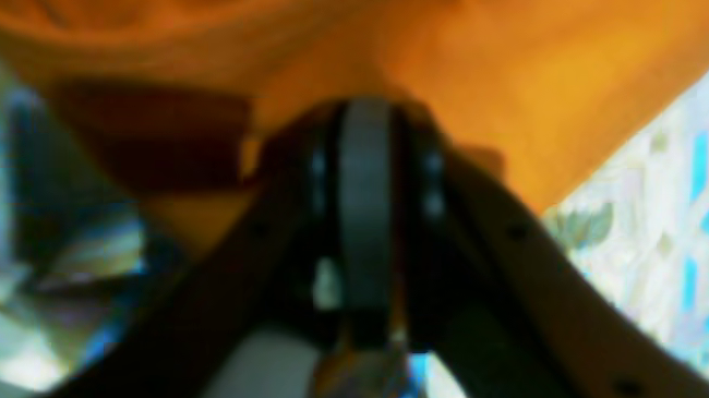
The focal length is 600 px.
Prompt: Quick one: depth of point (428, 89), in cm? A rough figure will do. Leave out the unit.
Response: 13

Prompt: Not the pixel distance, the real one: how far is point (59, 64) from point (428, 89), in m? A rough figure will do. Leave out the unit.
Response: 0.07

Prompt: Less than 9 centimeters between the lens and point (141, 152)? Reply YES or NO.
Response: NO

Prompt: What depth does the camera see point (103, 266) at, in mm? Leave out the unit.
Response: 131

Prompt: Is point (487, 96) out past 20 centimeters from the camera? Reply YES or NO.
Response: NO

